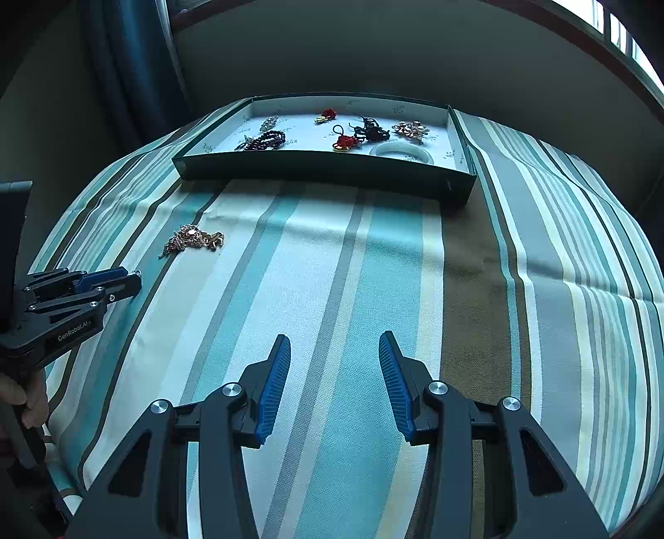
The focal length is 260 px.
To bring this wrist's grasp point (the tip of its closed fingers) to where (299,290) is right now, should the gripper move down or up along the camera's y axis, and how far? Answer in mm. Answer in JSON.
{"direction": "up", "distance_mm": 28}

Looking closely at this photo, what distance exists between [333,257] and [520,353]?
0.484 feet

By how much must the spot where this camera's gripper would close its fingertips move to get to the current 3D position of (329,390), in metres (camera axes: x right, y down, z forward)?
(-0.004, 0.025, 0.001)

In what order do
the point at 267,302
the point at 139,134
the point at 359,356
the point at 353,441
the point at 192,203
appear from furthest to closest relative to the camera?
the point at 139,134 → the point at 192,203 → the point at 267,302 → the point at 359,356 → the point at 353,441

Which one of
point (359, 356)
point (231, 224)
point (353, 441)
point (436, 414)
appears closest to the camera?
point (436, 414)

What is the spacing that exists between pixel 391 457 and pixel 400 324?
7.9 centimetres

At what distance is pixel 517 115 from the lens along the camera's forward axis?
0.49m

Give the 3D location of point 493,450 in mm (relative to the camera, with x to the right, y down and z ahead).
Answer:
(50, 55, 54)

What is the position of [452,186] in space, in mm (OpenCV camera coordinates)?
(102, -79, 192)

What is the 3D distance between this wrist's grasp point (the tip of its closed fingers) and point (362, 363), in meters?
0.02

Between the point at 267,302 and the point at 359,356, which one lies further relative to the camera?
the point at 267,302

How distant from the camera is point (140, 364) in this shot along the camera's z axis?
139 mm

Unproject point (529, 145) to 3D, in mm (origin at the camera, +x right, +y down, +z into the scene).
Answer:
(381, -259, 334)

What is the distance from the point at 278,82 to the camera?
63.2 centimetres

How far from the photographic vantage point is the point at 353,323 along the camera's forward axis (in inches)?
5.99

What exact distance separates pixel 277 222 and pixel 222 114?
47.7 cm

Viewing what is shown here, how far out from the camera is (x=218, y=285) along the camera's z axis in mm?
174

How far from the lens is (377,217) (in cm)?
20.1

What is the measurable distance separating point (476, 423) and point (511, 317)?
0.11 m

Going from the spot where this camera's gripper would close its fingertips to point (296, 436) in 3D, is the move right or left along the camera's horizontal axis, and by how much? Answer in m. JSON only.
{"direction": "left", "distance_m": 0.022}

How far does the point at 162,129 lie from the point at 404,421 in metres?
0.98

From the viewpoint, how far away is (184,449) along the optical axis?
60mm

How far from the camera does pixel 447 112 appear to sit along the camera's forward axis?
11.45 inches

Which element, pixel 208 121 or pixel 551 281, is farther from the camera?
pixel 208 121

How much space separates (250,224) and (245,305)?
77mm

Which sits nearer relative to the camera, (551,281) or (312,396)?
(312,396)

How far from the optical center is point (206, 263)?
0.19 meters
